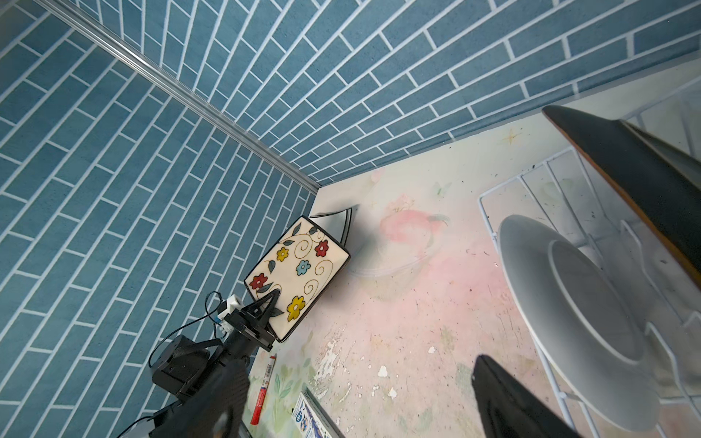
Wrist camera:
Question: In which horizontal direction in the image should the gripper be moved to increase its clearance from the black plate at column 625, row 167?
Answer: left

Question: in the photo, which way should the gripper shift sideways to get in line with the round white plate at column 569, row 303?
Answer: right

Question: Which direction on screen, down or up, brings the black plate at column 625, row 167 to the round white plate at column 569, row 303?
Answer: down

